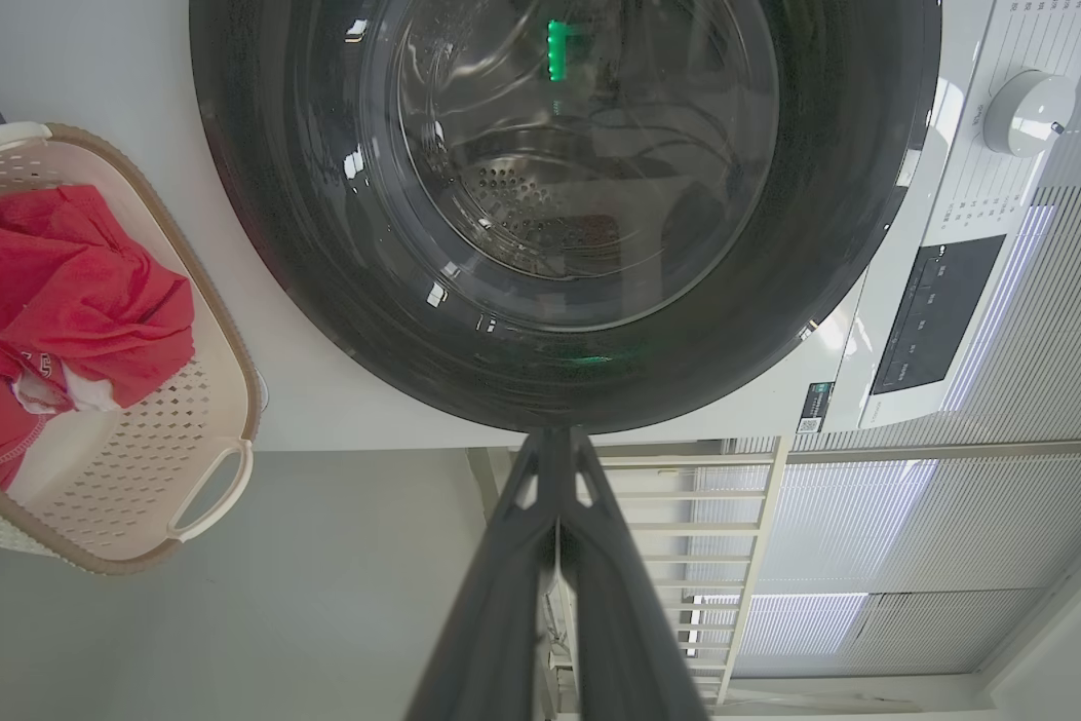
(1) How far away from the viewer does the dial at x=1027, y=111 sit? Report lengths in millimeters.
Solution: About 318 millimeters
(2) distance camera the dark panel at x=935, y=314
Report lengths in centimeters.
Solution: About 41.8 centimeters
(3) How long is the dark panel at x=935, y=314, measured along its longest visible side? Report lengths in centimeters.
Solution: About 14.2 centimeters
